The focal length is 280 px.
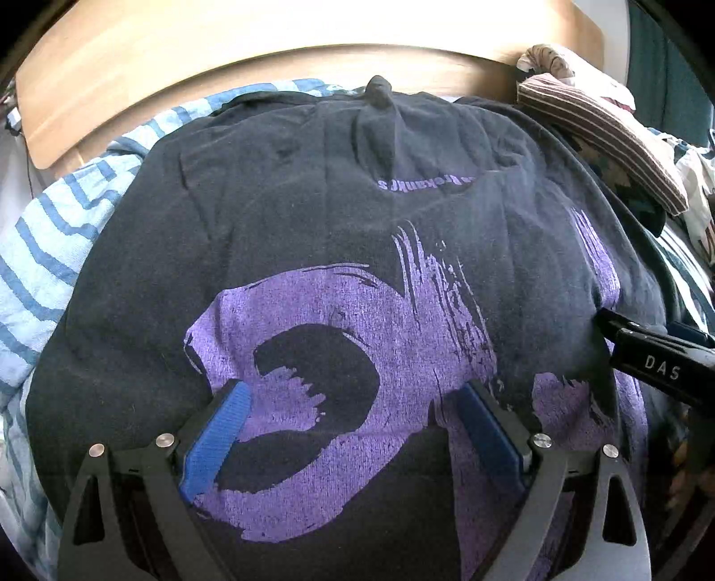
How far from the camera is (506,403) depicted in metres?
0.116

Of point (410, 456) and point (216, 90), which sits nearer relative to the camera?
point (410, 456)

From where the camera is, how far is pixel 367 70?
13.24 inches

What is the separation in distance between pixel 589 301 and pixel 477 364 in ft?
0.356

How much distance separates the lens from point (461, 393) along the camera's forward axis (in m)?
0.110

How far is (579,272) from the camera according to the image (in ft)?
0.491

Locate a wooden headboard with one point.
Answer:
(224,67)

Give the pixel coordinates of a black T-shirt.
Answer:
[313,224]

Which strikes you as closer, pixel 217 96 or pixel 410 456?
pixel 410 456

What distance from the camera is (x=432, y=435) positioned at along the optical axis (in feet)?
0.351

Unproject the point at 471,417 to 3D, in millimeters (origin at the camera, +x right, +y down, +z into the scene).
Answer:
(46, 45, 99)

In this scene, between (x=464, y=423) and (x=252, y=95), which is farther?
(x=252, y=95)

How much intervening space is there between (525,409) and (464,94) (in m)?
0.579

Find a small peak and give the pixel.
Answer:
(379,92)

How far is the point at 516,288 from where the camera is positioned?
14.0cm

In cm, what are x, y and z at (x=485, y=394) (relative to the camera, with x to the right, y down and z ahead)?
(5.1, 3.6, 9.8)

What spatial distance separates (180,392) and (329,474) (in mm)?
78

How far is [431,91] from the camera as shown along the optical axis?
1.311 feet

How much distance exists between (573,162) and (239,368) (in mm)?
327

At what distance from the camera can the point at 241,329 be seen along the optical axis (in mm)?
124
